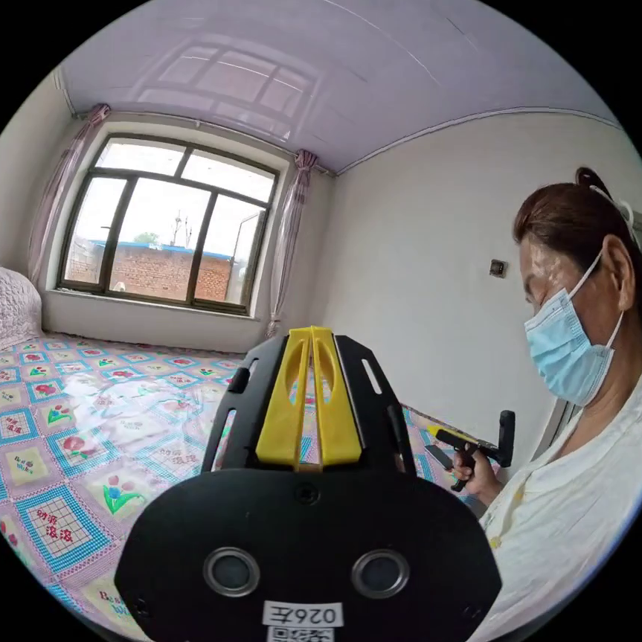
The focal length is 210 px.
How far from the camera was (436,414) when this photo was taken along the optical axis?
1356mm

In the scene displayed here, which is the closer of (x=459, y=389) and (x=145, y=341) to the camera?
(x=459, y=389)

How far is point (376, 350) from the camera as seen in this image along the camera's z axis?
189.2 cm

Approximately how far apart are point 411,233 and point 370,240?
0.476 metres

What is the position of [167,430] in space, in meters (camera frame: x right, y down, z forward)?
(-0.750, 0.521, 0.763)

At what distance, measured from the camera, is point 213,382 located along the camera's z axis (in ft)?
4.791

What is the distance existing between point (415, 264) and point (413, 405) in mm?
1161

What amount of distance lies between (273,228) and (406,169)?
5.530 feet

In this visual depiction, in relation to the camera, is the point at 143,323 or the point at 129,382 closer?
the point at 129,382

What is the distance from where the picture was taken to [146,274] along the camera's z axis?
1.888m

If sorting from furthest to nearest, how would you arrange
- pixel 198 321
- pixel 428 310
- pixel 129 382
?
pixel 198 321 → pixel 428 310 → pixel 129 382

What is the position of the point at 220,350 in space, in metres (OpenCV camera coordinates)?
(-1.177, 0.337, 2.273)

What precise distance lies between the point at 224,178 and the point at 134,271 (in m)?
1.595

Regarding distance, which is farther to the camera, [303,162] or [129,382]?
[303,162]

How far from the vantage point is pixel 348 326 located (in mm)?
2212

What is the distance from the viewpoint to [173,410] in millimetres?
943

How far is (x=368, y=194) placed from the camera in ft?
6.966

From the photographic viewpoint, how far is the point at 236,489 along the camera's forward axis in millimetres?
43

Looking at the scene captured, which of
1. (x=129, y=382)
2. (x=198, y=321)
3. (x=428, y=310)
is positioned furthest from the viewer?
(x=198, y=321)

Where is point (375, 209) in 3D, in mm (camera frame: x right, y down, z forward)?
(579, -1188, 2031)

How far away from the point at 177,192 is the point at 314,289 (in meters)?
2.160

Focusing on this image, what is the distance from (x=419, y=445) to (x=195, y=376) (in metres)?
1.696

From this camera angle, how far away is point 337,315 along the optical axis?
2.367 metres
